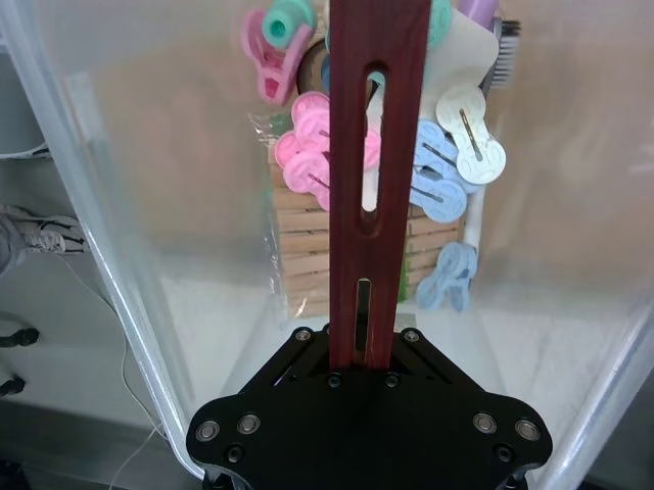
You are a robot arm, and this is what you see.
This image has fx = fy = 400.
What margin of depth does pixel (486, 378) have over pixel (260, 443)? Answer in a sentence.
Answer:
That's about 0.316 meters.
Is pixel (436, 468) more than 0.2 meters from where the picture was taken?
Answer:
No.
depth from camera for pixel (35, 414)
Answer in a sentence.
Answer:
It's roughly 1.642 meters from the lens.
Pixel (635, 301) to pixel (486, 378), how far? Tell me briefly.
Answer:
Approximately 0.157 meters.
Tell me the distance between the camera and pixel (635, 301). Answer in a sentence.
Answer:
I'd say 0.374 meters.
